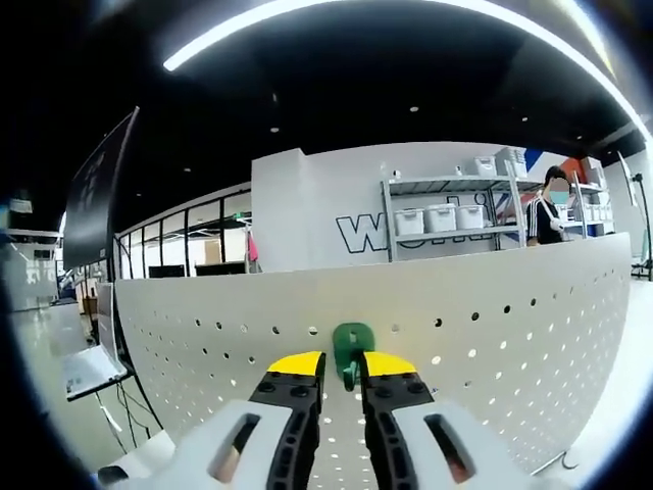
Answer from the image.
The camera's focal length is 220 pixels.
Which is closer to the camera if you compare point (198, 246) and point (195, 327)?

Point (195, 327)

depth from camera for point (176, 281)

Approx. 0.15 m

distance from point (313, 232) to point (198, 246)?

Approx. 2.51 m

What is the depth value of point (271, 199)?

Approx. 2.62 m

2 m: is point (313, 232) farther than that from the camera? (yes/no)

Yes

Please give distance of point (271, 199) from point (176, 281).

Approx. 2.65 m

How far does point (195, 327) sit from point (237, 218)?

Approx. 3.57 m

